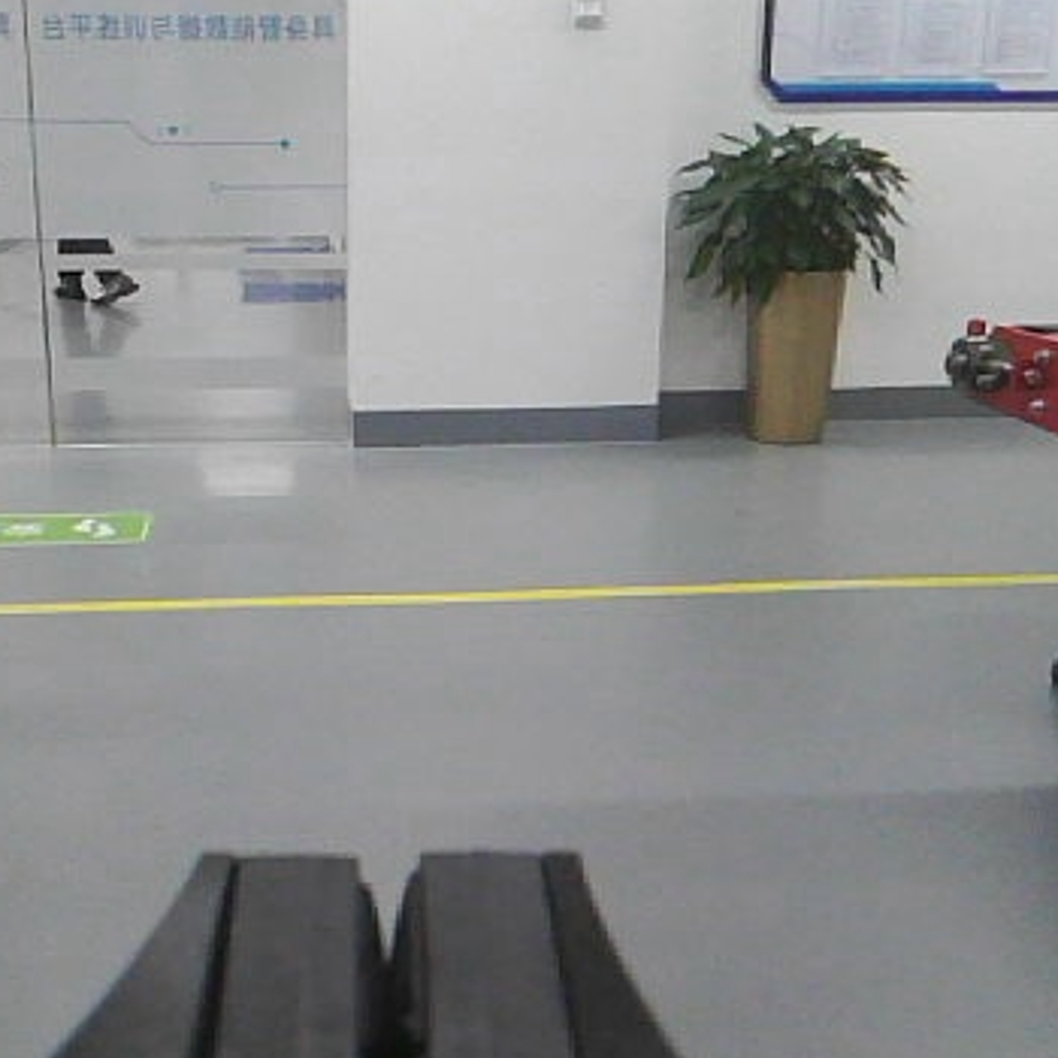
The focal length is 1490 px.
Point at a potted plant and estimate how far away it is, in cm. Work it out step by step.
Position in the image: (796, 201)
Edge pixels: (753, 436), (801, 128)
Size in the image = √((801 - 753)² + (436 - 128)²) = 312 px
Real size ≈ 87.8 cm
Distance = focal length · real size / size in the image = 1490 · 87.8 / 312 = 419.3 cm
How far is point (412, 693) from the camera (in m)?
2.563
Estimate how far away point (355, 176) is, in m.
4.175
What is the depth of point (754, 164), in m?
4.164
